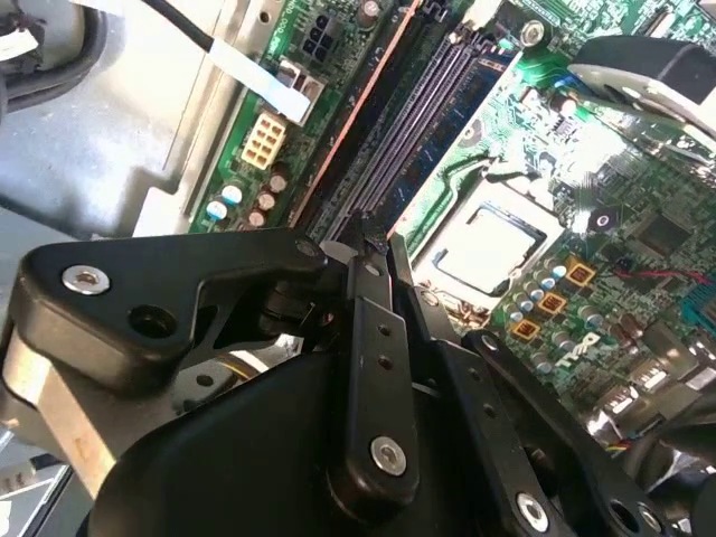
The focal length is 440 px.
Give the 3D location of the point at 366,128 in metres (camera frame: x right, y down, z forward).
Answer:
(0.004, -0.053, 0.167)

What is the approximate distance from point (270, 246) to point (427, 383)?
4.7 centimetres

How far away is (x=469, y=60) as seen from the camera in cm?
15.4

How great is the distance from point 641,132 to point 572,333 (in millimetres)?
120

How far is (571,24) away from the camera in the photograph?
0.154 m

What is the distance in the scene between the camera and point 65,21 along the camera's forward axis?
16.5 centimetres

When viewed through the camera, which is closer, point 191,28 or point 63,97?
point 191,28

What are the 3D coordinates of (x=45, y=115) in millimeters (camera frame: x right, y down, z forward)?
(-131, -64, 184)

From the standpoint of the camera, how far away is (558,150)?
0.177 m

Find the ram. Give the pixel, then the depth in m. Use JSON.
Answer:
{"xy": [336, 130], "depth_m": 0.159}

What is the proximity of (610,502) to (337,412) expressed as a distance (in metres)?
0.051

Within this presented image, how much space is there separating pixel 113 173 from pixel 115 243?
0.138 m

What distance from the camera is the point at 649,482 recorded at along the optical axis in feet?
0.608

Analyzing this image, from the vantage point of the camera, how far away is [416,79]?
0.518ft

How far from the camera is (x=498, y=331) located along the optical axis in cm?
22.4

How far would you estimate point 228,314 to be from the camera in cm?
9.5

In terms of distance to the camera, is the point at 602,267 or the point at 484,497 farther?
the point at 602,267

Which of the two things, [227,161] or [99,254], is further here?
[227,161]
